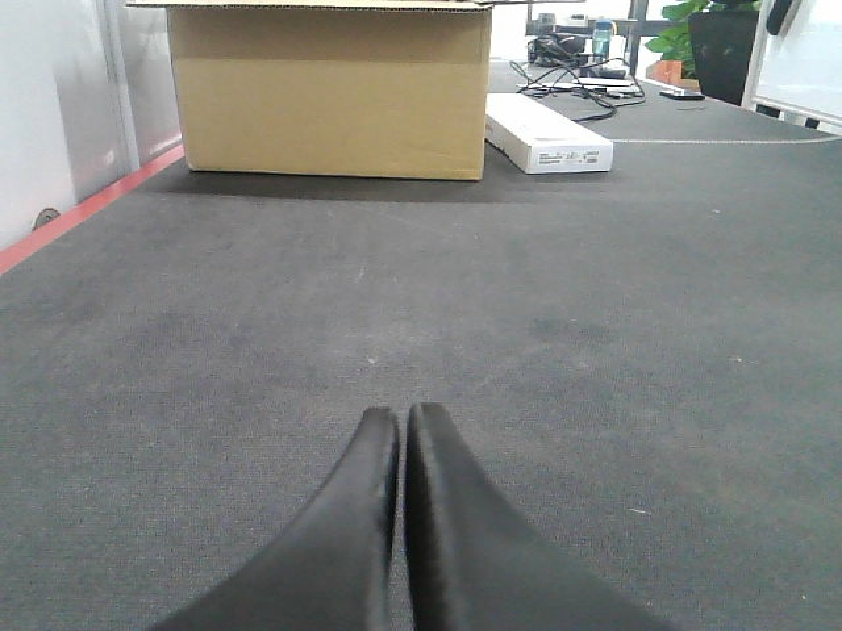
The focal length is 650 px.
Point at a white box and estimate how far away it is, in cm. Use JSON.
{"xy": [546, 138], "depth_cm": 106.6}
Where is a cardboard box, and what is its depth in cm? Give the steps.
Pixel: (330, 92)
Edge pixels: (174, 80), (487, 91)
Size in the image = √((487 − 174)² + (91 − 80)²) = 313 px
Physical size ≈ 45.3 cm
Distance from the camera = focal length × physical size / size in the image = 650 × 45.3 / 313 = 94.1 cm
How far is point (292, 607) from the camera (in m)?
0.060
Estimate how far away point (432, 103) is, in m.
0.946
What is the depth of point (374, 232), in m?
0.772
